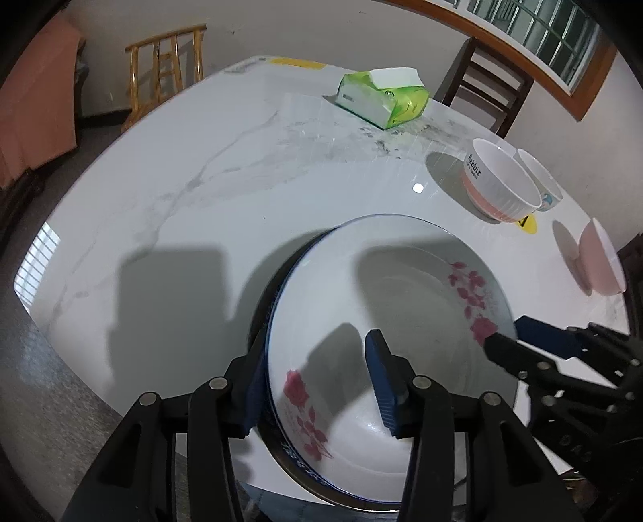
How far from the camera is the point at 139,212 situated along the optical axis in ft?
0.60

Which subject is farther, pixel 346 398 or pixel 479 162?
pixel 479 162

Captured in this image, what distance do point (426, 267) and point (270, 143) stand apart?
0.21 metres

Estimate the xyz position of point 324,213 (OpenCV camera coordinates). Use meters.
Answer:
(0.004, -0.051, 0.210)

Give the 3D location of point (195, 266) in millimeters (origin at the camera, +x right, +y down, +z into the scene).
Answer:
(-95, -5, 170)

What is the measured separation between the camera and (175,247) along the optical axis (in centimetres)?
17.4

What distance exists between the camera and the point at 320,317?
0.14m

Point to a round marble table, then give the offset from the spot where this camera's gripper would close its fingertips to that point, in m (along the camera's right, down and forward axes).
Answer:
(193, 181), offset (-0.124, -0.125, 0.078)

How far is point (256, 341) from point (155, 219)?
0.16 m

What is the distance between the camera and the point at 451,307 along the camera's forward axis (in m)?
0.17

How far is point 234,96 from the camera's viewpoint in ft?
1.00

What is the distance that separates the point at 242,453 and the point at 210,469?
10.1 cm

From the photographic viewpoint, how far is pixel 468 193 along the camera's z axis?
0.24m

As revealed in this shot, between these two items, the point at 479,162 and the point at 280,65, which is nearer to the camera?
the point at 479,162

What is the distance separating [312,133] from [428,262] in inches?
8.31

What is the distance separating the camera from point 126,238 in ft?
0.56

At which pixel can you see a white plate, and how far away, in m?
[394, 321], 0.160 m

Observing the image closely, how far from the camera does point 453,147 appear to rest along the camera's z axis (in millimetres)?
326

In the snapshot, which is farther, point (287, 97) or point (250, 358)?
point (287, 97)
